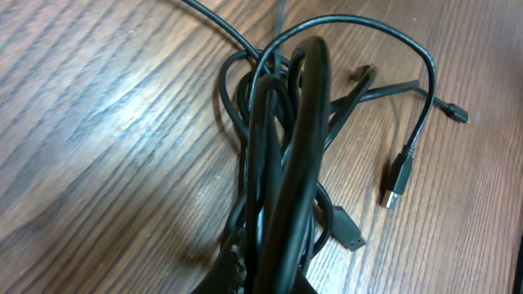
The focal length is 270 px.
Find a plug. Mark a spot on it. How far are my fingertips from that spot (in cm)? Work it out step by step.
Where the fingertips would meet: at (259, 241), depth ≈ 9.5 cm
Plug: at (402, 164), depth ≈ 19.8 cm
Ahead = object depth - fingertip depth = 19.8 - 9.5 = 10.3 cm
Right of the fingertips ≈ 10.6 cm
Down from the fingertips ≈ -2.1 cm
Distance = sqrt(ahead^2 + right^2 + down^2) = sqrt(10.3^2 + 10.6^2 + (-2.1)^2) = 14.9 cm
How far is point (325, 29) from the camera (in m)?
0.194
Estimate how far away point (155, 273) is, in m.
0.128
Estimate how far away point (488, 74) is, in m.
0.285
